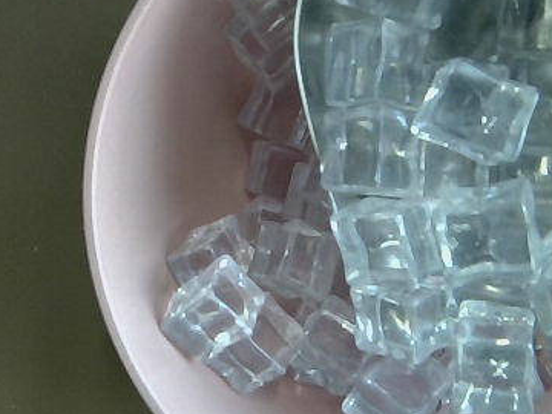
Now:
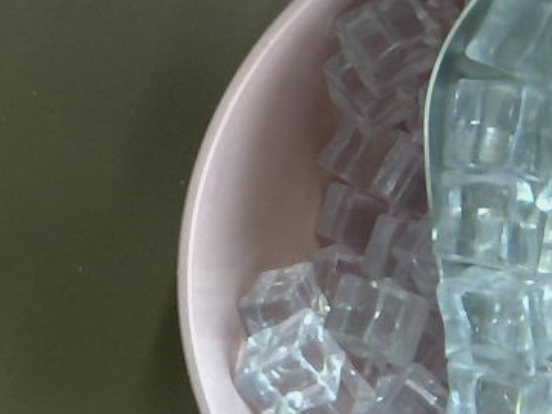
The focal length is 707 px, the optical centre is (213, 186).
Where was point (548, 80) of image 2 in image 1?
[409, 14]
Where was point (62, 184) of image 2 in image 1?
[10, 171]
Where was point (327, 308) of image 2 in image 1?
[252, 255]
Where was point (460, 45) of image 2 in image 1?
out of view
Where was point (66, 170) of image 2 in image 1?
[13, 158]
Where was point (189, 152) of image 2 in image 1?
hidden
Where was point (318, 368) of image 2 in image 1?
[236, 309]
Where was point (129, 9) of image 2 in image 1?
[54, 0]
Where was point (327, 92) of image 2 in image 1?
[234, 54]
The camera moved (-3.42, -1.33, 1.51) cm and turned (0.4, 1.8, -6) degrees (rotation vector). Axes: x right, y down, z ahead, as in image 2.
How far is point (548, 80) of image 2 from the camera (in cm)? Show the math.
Match in image 1: (409, 14)
Lens distortion: small
With the camera's turn undone = (409, 14) rotated by (-0.4, -1.8, 6) degrees = (401, 41)
Parallax in x = 401 - 548 = -147 px
Pixels from centre = 401 - 213 = 188 px
Depth = (focal length × move right - pixels from centre × move ahead) / parallax = (707 × (-3.42) - 188 × 1.51) / (-147) = (-2417.94 - 283.88) / (-147) = -2701.82 / (-147) = 18.4 cm
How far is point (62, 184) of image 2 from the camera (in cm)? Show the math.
Match in image 1: (10, 171)
Lens distortion: small
With the camera's turn undone = (10, 171) rotated by (-0.4, -1.8, 6) degrees = (-12, 153)
Parallax in x = -12 - 62 = -74 px
Pixels from centre = -12 - 213 = -225 px
Depth = (focal length × move right - pixels from centre × move ahead) / parallax = (707 × (-3.42) - (-225) × 1.51) / (-74) = (-2417.94 - (-339.75)) / (-74) = -2078.19 / (-74) = 28.1 cm
